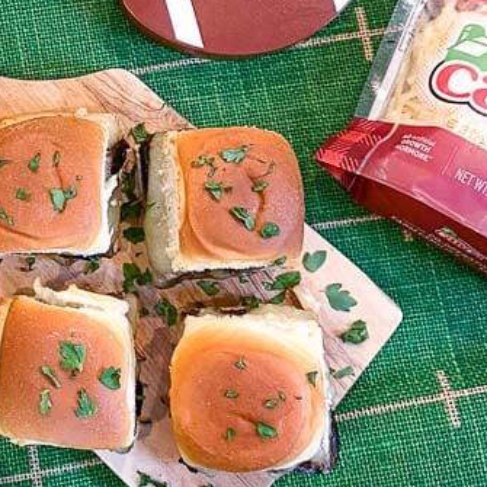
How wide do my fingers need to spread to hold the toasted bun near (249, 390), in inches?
2.6 in
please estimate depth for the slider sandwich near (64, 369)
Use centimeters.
52.8 cm
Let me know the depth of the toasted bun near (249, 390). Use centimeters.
52.4 cm
